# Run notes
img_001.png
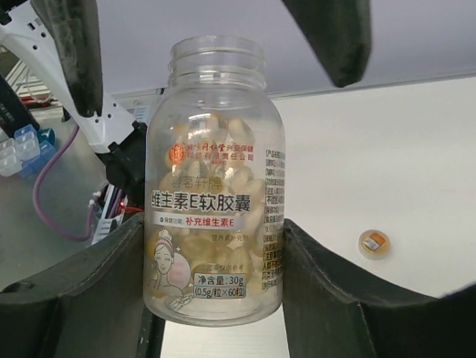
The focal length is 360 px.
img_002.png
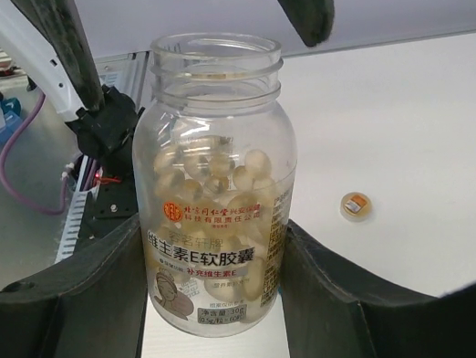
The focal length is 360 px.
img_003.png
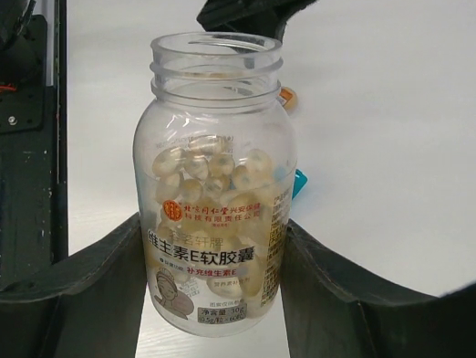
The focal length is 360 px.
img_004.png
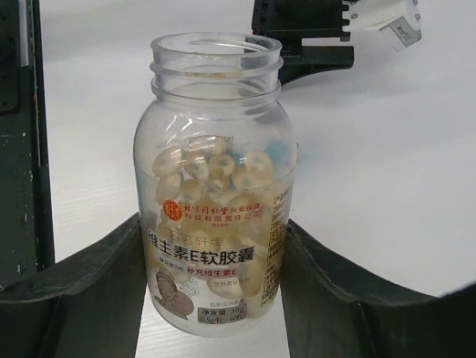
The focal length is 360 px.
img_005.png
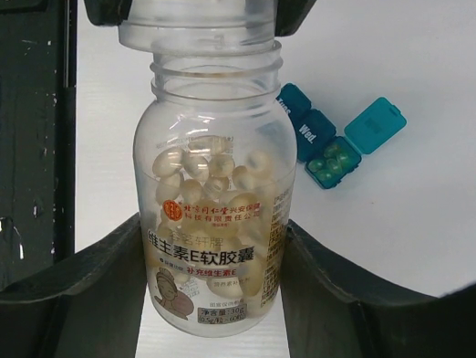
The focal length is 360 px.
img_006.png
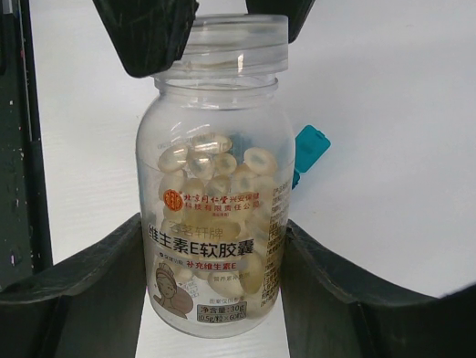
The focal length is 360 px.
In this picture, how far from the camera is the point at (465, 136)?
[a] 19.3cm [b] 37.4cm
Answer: b
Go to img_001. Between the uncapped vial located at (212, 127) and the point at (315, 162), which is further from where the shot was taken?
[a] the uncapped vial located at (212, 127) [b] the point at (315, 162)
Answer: b
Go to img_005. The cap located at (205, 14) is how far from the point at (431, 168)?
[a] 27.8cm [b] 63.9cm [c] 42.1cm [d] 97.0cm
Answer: a
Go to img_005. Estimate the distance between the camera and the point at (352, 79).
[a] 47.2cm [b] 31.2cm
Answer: b
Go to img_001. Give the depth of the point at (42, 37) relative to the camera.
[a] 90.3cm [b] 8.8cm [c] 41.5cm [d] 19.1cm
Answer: c
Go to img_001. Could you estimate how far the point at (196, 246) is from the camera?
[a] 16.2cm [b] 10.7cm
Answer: b
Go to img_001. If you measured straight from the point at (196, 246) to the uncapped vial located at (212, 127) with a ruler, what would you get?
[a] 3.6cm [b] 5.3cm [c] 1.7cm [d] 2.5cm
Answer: a
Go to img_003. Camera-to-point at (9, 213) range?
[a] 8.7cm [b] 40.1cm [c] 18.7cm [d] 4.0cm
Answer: b
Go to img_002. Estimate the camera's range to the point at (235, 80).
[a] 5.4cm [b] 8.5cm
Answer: b
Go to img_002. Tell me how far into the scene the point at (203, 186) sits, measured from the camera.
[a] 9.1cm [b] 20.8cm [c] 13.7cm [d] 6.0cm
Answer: a
